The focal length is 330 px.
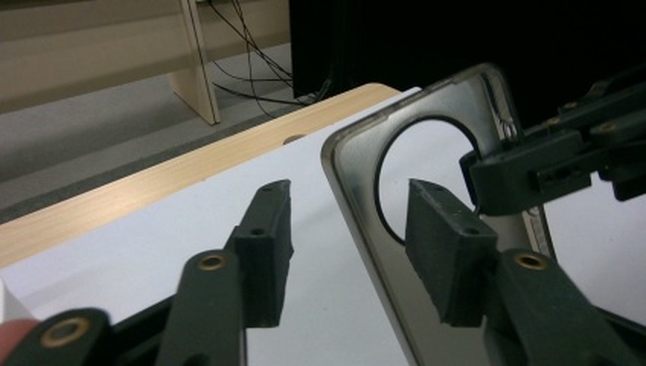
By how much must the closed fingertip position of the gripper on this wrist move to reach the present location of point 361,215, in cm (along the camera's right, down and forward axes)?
(0.4, 0.4, 0.2)

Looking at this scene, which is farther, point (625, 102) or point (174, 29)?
point (174, 29)

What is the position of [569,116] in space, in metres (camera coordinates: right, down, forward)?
(0.110, -0.030, 0.147)

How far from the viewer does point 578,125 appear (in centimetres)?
14.3

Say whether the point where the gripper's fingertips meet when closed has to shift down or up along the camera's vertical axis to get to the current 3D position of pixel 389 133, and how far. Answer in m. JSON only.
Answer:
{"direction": "up", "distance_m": 0.025}

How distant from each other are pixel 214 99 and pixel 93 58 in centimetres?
53.0

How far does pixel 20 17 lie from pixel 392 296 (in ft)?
5.067

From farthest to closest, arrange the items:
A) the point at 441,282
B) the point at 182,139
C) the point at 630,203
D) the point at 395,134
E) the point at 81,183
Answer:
1. the point at 182,139
2. the point at 81,183
3. the point at 630,203
4. the point at 395,134
5. the point at 441,282

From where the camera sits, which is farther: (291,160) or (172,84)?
(172,84)

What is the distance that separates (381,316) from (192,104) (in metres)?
1.870

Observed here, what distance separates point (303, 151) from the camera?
43.5cm

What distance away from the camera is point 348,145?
10.9cm

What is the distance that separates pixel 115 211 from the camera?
14.88 inches

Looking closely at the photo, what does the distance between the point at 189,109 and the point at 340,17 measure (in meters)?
1.055

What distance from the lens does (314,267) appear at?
0.298 meters

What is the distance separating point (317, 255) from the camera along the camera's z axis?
308mm

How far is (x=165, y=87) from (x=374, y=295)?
7.368ft

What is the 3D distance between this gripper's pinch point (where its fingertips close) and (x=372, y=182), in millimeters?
11

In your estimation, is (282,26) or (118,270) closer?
(118,270)

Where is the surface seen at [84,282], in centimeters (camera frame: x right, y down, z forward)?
(-20.6, 8.6, 28.4)

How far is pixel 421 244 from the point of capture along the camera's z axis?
0.297 feet

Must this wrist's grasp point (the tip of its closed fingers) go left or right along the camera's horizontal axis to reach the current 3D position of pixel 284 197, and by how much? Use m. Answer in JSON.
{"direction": "left", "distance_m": 0.021}

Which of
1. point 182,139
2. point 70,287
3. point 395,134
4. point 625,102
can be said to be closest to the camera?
point 395,134

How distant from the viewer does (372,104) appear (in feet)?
1.893

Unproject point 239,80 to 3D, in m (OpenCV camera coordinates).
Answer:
(-0.539, -0.678, 2.163)

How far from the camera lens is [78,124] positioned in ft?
5.847

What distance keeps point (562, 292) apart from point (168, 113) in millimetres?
2069
